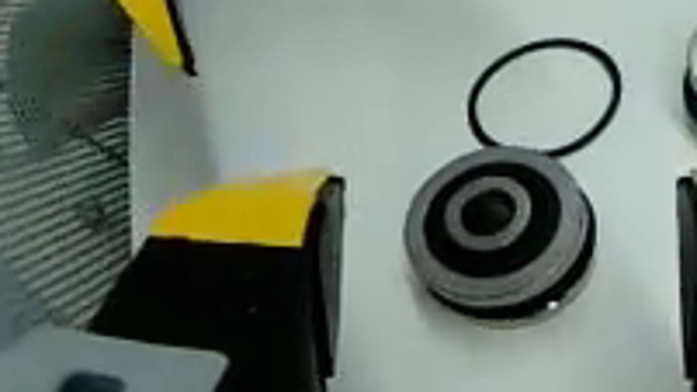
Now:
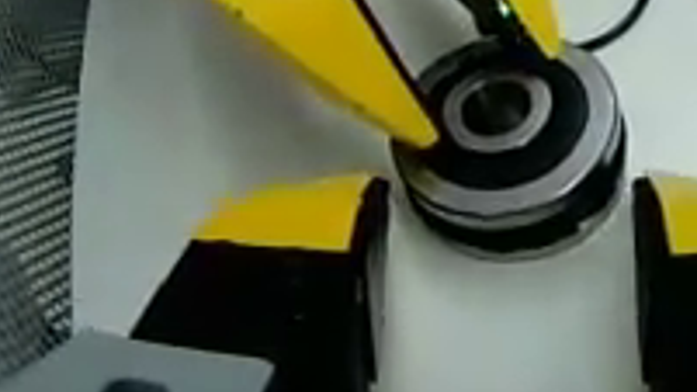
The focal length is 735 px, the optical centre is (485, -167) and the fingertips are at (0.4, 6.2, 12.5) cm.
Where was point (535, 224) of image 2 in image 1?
[526, 301]
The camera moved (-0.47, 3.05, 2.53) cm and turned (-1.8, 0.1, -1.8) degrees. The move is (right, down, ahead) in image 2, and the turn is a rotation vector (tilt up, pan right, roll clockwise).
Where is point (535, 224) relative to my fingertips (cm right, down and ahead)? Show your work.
Same point in image 1: (526, 301)
Lens distortion: too large to triangulate
Depth by eye: about 11.0 cm
Right of the camera: about 0.8 cm
Down from the camera: about 6.5 cm
Offset = (right, down, depth) - fingertips = (0.8, 6.5, 11.0) - (0.4, 6.2, 12.5) = (0.4, 0.3, -1.5) cm
Is that point where the fingertips would close? yes
